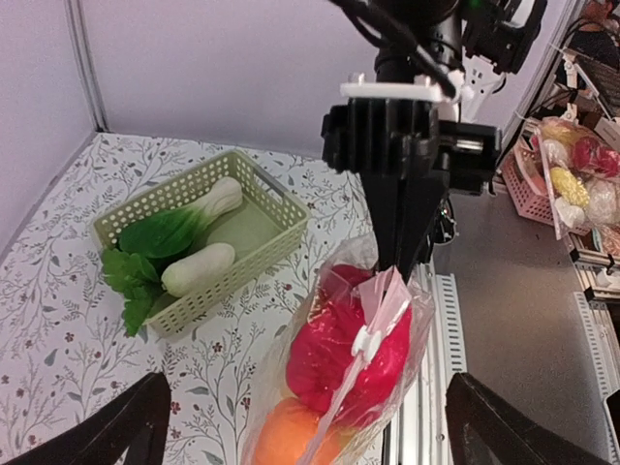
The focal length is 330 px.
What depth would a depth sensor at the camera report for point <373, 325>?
about 15.0 centimetres
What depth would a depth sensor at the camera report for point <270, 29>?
about 56.2 centimetres
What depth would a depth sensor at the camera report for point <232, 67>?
about 63.0 centimetres
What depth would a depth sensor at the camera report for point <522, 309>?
about 51.9 centimetres
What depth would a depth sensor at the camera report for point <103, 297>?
about 44.2 centimetres
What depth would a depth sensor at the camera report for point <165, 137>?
about 78.3 centimetres
